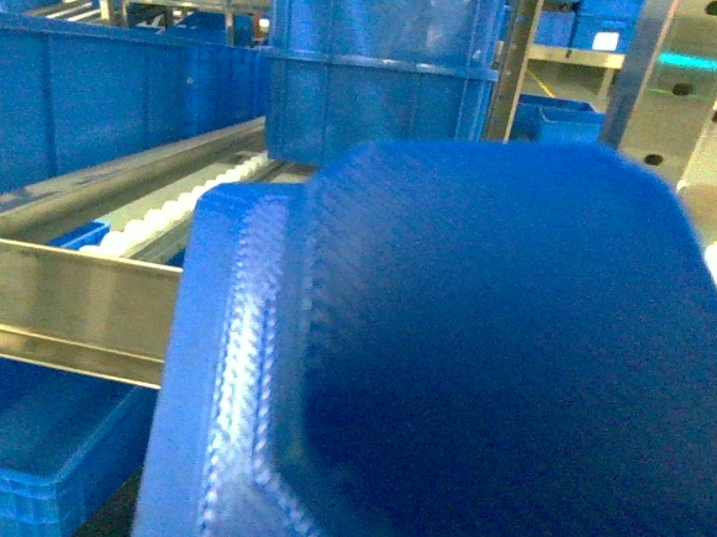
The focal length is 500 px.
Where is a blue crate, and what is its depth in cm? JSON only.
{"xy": [438, 17], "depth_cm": 69.8}
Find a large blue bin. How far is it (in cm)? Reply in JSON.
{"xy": [441, 338], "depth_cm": 5.7}
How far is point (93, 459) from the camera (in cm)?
70.0
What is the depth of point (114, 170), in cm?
55.4
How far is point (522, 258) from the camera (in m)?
0.061
